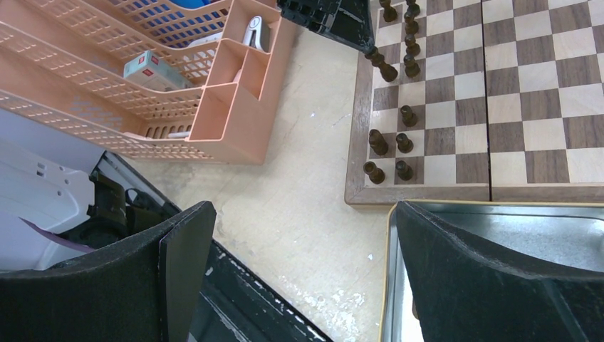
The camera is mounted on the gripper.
Question: Operator question: is the board seen at [506, 135] to the gripper's left in this view?
Answer: no

Question: Could you work out how far sideways the hand must move to line up with the dark brown pawn seen at [376, 174]? Roughly is fine.
Answer: 3 inches right

Question: Along the line the hand is pointing, how far ahead of the fingertips does the dark brown pawn seen at [376, 174] lie? Roughly is fine.
Answer: approx. 5 inches

Question: Along the approach axis only, how far from the fingertips to the board seen at [506, 135]? Roughly is fine.
Answer: approx. 5 inches

